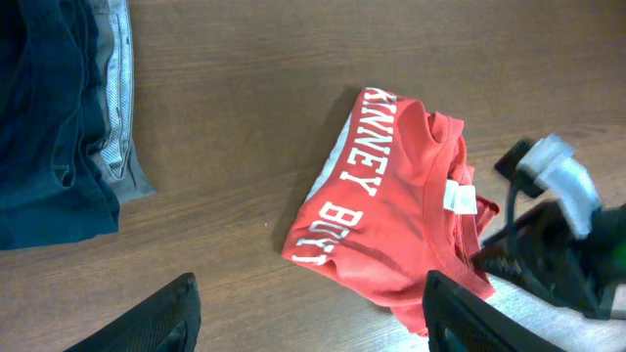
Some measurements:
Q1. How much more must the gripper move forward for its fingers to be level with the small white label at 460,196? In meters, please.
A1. 0.253

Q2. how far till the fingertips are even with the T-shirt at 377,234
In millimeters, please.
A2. 206

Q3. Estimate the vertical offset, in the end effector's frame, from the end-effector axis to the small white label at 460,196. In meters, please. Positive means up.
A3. -0.112

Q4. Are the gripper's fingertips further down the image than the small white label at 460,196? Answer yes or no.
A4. yes

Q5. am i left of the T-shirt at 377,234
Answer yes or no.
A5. yes

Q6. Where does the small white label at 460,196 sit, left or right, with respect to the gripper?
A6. right

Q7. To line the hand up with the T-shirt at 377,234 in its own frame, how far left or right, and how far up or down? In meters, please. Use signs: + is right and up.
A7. 0.068, -0.132

